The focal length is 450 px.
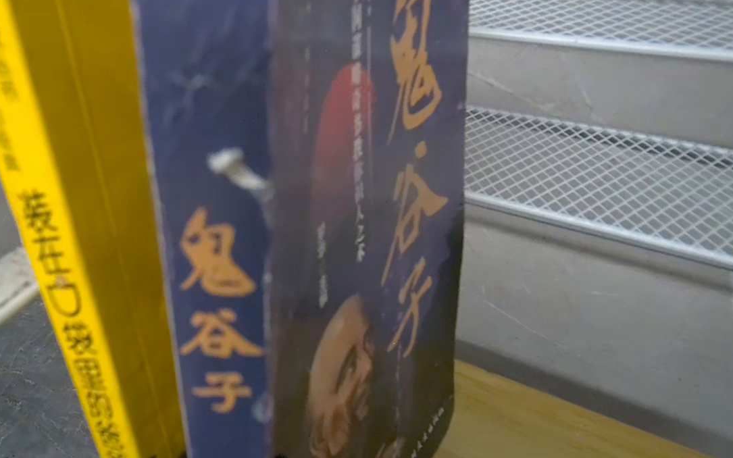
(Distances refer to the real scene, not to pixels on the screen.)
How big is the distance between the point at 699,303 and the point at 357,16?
38.3 cm

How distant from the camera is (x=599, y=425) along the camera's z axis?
0.266 m

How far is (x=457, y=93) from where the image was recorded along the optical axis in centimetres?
15.3

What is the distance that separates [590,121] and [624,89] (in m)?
0.024

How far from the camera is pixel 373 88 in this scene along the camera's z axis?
0.339 ft

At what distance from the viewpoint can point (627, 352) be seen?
425 millimetres

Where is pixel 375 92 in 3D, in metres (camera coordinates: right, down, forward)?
(0.001, -0.028, 0.105)

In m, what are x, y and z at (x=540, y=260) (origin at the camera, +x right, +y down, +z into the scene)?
(0.128, 0.022, 0.409)

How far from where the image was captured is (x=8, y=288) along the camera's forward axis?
0.061m

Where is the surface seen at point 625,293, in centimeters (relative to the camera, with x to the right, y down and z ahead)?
(18.0, 4.4, 40.3)

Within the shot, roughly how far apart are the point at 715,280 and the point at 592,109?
0.450 ft

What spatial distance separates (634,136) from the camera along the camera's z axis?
0.349 metres

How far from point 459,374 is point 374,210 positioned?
185 mm

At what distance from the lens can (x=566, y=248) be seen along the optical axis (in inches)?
15.74

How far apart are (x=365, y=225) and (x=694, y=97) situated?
0.302m

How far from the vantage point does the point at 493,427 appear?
251 mm

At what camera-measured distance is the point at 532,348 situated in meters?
0.449
